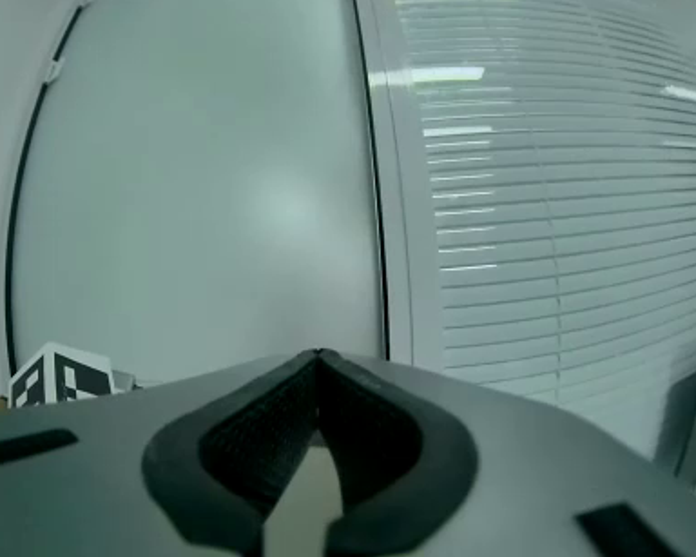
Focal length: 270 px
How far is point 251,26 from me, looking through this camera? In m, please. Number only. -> 0.298
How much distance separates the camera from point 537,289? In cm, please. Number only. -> 27.2
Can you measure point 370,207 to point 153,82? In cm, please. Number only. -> 44.2
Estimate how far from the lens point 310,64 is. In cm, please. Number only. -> 29.3
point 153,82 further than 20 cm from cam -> Yes
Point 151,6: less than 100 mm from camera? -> No
